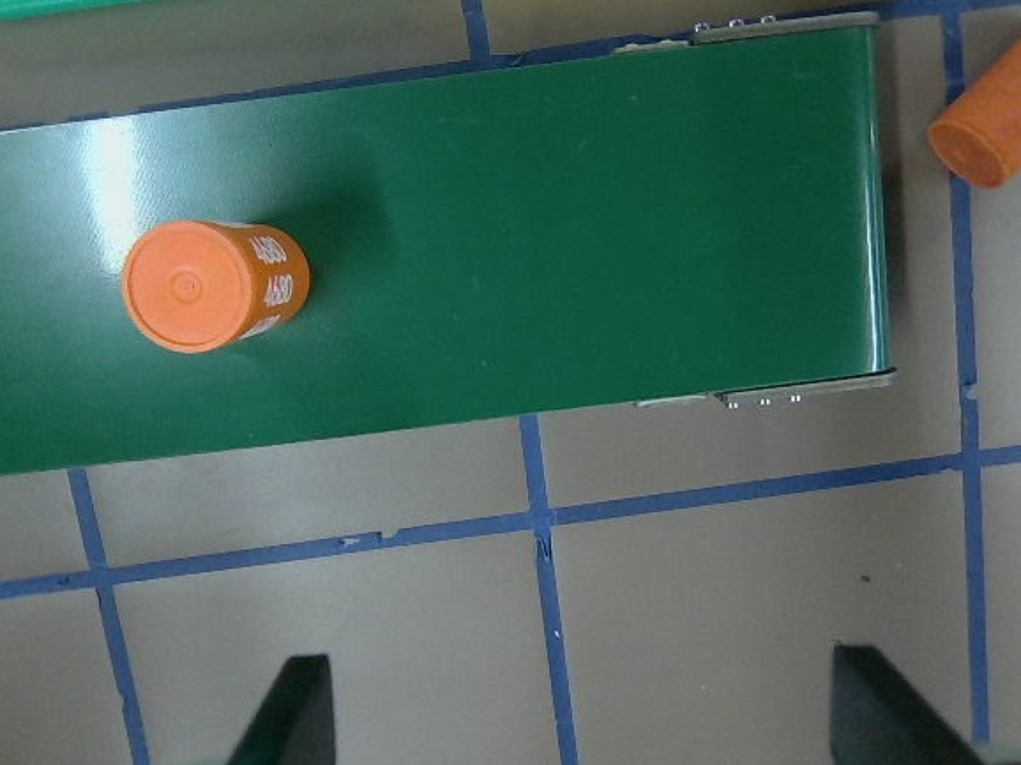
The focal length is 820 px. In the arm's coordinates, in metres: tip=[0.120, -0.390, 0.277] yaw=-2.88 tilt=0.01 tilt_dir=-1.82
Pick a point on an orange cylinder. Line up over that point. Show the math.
Orange cylinder: pixel (207, 285)
Going straight down, the gripper lands at: (536, 428)
Error right in the picture: about -0.119 m
Error up in the picture: about 0.078 m
Picture right, in the arm's axes = (cos(yaw), sin(yaw)) = (cos(-2.88), sin(-2.88)) = (-0.966, -0.259)
Picture up, in the arm's axes = (-sin(yaw), cos(yaw)) = (0.259, -0.966)
Move = error right * picture right + error up * picture up = -0.119 * (-0.966, -0.259) + 0.078 * (0.259, -0.966) = (0.135, -0.045) m
Target = tip + move = (0.120, -0.390) + (0.135, -0.045) = (0.255, -0.435) m
Distance to move = sqrt(0.135^2 + (-0.045)^2) = 0.142 m
Already lined up (within 0.02 m)? 0.142 >= 0.02, so no
